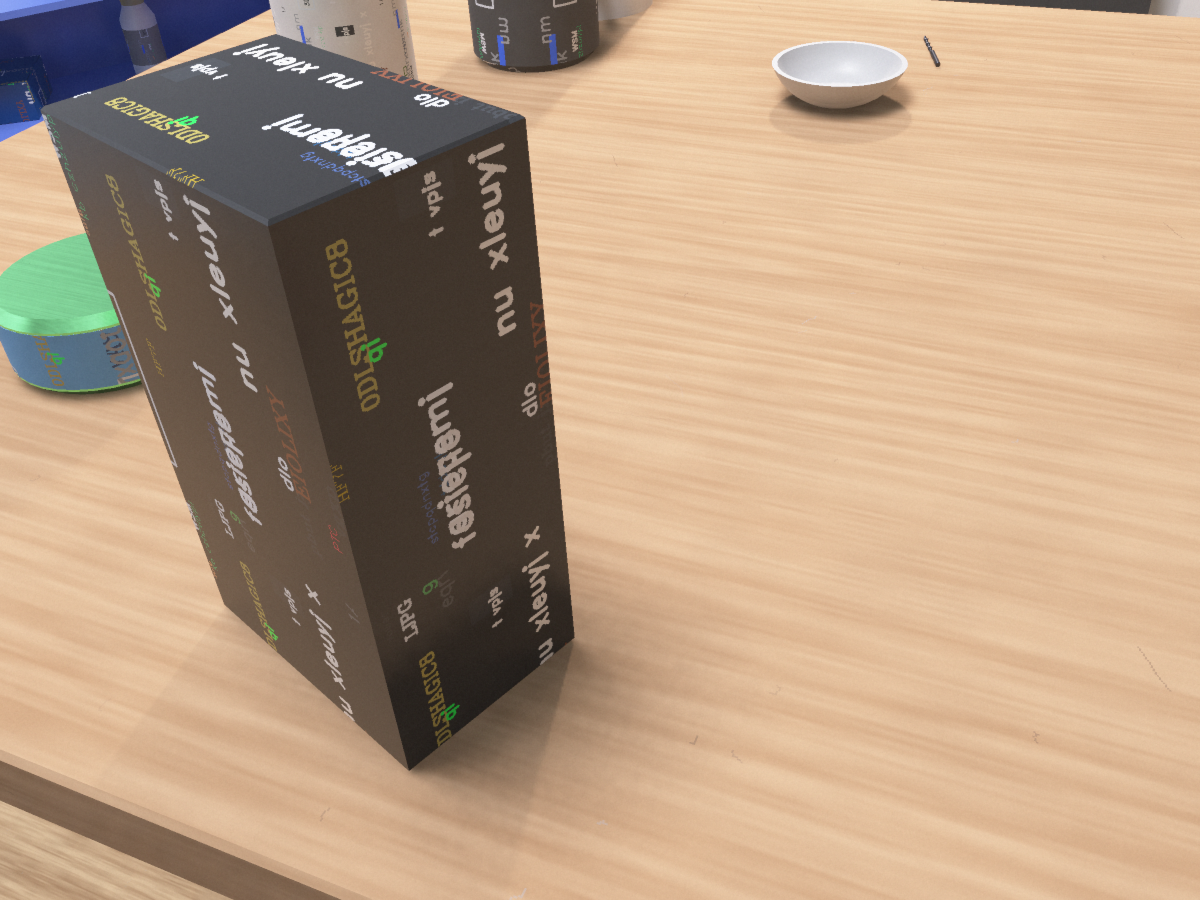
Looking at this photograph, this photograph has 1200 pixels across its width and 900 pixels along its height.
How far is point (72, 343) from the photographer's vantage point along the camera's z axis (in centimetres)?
42.2

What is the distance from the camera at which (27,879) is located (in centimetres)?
120.6

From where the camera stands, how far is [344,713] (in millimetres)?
308

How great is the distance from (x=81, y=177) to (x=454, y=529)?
4.57 inches

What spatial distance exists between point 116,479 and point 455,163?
0.787ft

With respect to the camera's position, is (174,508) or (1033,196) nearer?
(174,508)

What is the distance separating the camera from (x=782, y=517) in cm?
36.3

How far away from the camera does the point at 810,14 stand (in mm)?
778

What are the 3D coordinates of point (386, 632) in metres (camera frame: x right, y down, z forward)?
(-0.051, 0.043, 0.261)

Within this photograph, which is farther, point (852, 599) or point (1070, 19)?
point (1070, 19)

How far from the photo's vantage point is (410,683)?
27.6cm

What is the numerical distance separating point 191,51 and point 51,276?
0.402 metres

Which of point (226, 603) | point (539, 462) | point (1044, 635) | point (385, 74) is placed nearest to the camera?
point (385, 74)

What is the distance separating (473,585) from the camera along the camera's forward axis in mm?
279

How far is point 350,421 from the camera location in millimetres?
226

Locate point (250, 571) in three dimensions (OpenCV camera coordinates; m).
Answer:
(-0.097, 0.034, 0.305)

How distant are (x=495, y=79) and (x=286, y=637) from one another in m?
0.490

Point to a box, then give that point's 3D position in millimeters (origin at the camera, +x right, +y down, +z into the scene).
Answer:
(341, 364), at (-51, -17, 218)
